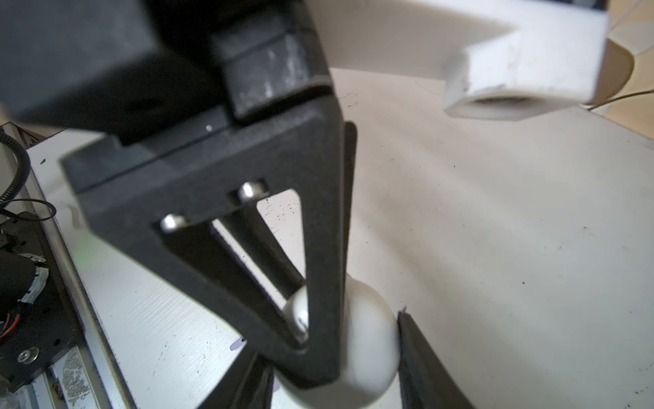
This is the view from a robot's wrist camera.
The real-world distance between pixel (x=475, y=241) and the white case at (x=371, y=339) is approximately 0.265 m.
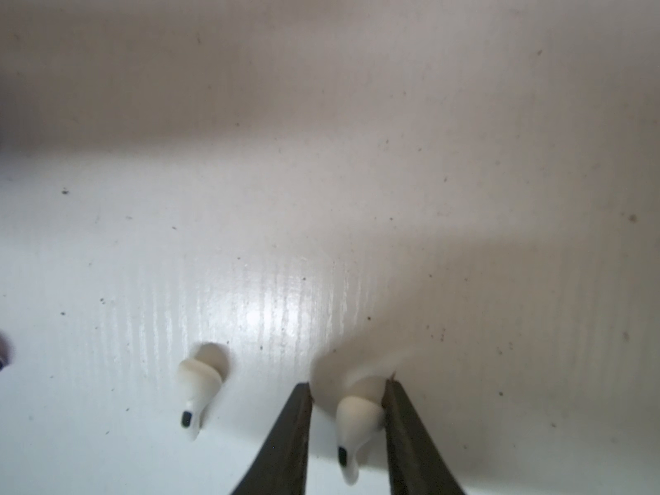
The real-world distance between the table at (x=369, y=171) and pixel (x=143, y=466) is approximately 0.143 m.
